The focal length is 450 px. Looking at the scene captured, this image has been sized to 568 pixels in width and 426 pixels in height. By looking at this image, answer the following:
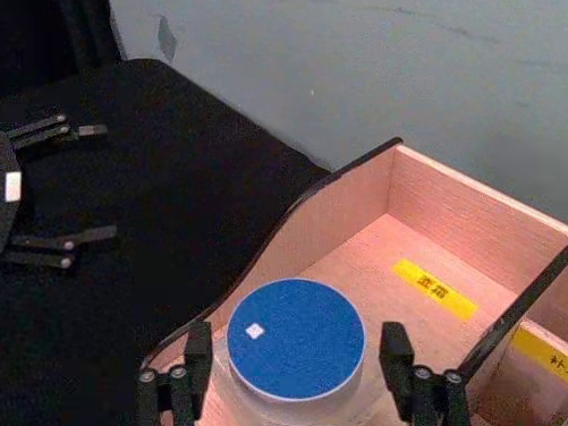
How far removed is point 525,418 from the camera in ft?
0.697

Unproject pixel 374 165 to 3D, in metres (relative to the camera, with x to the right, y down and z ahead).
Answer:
(0.053, -0.028, 0.261)

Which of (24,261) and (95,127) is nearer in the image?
(24,261)

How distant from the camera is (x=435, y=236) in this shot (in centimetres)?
27.7

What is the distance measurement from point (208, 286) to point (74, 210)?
0.600 ft

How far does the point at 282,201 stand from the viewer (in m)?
0.447

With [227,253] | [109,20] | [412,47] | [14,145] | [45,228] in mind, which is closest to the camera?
[14,145]

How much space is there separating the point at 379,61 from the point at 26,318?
351mm

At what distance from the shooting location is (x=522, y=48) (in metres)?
0.266

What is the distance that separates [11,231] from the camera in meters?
0.247

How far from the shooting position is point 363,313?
0.243 meters

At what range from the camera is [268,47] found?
47.5cm

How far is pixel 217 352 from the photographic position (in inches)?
8.96

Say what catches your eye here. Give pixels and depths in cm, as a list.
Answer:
- round blue lid (295, 338): 15.0 cm

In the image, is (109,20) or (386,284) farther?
(109,20)

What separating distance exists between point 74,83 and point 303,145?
0.400 metres

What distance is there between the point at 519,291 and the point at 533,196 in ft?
0.304

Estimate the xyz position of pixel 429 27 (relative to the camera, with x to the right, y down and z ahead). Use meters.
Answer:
(0.102, -0.131, 0.309)
